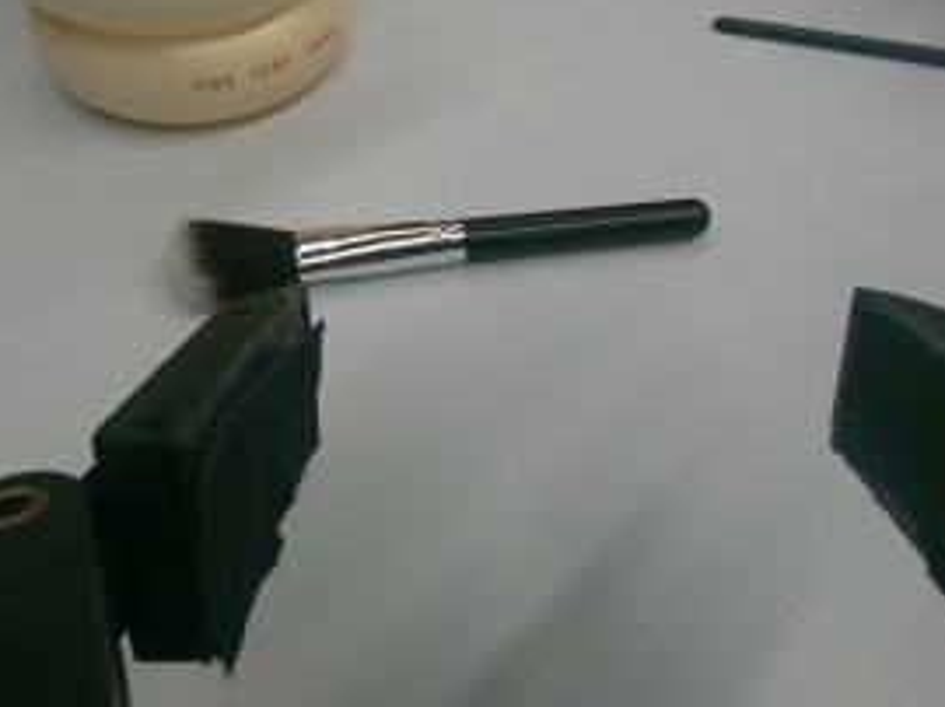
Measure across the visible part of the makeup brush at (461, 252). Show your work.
Physical span ≈ 13.5 cm
Endpoints: (173, 265), (656, 244)
Apparent span = sqrt((656 - 173)^2 + (265 - 244)^2) = 483 px
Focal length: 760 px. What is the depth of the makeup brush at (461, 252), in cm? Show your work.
Depth = focal length * physical span / apparent span = 760 * 13.5 / 483 = 21.2 cm
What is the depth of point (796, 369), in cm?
20.6
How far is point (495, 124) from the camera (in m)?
0.26
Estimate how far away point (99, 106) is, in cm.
23.6
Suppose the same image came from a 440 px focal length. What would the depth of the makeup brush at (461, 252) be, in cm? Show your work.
Depth = focal length * physical span / apparent span = 440 * 13.5 / 483 = 12.3 cm
